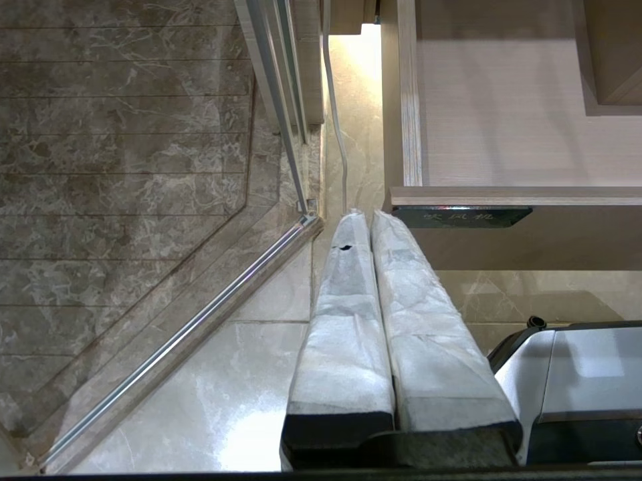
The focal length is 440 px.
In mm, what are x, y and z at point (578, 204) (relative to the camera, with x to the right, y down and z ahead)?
(167, -24, 279)

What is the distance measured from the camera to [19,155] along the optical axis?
30.27 inches

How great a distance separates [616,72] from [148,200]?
68.5 centimetres

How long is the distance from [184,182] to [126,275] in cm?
18.2

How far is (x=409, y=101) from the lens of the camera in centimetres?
37.3

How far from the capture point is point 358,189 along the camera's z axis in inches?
30.14

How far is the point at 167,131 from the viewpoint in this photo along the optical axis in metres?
0.780

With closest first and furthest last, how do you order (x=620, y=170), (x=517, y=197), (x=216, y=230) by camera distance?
(x=517, y=197), (x=620, y=170), (x=216, y=230)

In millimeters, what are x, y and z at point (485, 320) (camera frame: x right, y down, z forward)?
(266, 130, 699)

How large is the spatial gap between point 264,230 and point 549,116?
0.436 meters

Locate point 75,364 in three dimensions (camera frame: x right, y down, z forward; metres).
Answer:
(-0.376, 0.189, 0.663)

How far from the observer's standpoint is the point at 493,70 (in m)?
0.526

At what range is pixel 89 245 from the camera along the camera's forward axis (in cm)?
71.5

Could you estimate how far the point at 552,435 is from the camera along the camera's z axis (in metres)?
0.439

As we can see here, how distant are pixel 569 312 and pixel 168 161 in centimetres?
72.3

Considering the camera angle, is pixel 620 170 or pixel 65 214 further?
pixel 65 214

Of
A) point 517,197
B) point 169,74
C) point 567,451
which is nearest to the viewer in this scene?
point 517,197

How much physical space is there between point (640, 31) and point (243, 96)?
59.3 centimetres

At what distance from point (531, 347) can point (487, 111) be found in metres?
0.275

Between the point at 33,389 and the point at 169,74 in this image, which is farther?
the point at 169,74

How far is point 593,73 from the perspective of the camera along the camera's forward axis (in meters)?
0.518

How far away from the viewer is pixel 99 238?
2.358 ft

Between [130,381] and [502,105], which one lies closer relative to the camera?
[502,105]
